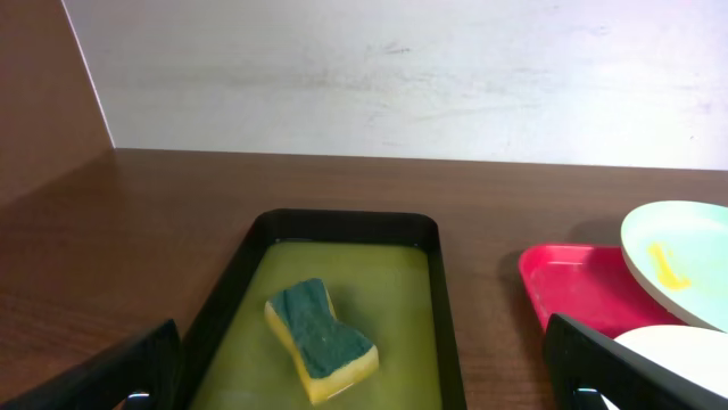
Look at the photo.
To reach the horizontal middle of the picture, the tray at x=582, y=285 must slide left.
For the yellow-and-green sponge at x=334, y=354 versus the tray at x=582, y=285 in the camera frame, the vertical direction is down.
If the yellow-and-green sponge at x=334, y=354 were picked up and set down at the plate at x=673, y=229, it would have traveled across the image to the right.
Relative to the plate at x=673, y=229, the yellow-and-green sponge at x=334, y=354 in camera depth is closer.
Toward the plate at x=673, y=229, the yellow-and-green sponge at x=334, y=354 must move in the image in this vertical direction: up.
